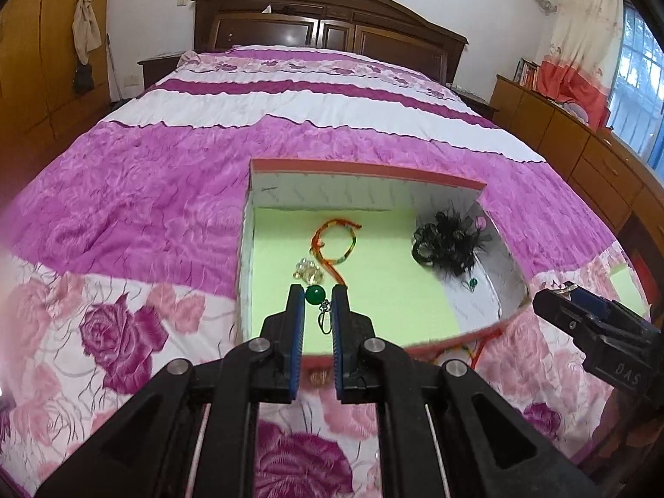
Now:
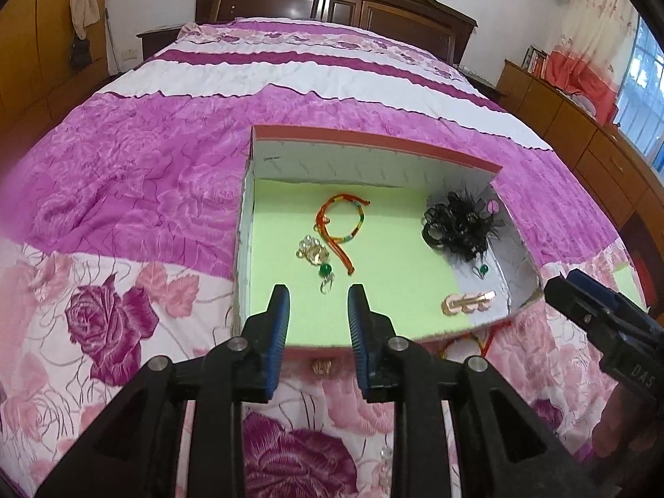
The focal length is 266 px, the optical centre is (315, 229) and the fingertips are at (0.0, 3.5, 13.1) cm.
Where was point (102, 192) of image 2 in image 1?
[112, 218]
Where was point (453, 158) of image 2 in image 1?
[438, 180]
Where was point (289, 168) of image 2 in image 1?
[285, 197]
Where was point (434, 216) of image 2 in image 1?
[422, 235]
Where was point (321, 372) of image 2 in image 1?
[317, 381]
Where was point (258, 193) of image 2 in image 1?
[257, 221]
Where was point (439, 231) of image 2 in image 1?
[427, 250]
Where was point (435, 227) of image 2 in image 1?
[423, 245]
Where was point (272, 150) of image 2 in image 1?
[269, 181]
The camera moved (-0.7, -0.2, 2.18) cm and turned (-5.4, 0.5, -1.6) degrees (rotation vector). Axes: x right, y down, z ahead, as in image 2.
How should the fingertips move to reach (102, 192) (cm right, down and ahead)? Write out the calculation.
Match in image 1: (112, 218)
Lens distortion: too large to triangulate
Depth: about 22.3 cm
Right of the camera: about -23.9 cm
Down from the camera: about -4.2 cm
Offset = (right, down, depth) - fingertips = (-23.9, -4.2, 22.3) - (0.0, 3.5, 13.1) = (-23.9, -7.7, 9.2) cm
Between the fingers? no
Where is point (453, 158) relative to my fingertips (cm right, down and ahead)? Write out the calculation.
Match in image 1: (438, 180)
Lens distortion: too large to triangulate
Depth: about 23.5 cm
Right of the camera: about 13.8 cm
Down from the camera: about -7.2 cm
Offset = (right, down, depth) - fingertips = (13.8, -7.2, 23.5) - (0.0, 3.5, 13.1) = (13.8, -10.7, 10.4) cm
Between the fingers? no
